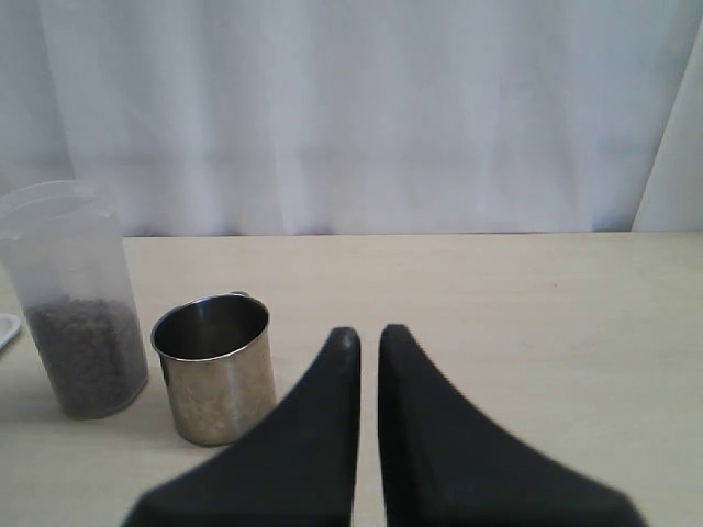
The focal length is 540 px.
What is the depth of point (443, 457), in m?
0.066
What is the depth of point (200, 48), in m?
0.643
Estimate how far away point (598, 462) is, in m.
0.382
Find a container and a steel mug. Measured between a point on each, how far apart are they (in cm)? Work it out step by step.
Container: at (62, 253), depth ≈ 36.5 cm
Steel mug: at (211, 340), depth ≈ 44.9 cm
Offset across the image ≈ 10.8 cm
Depth offset = 44.9 - 36.5 = 8.4 cm
Straight-line distance = √(offset across the image² + depth offset²) = √(10.8² + 8.4²) = 13.7 cm
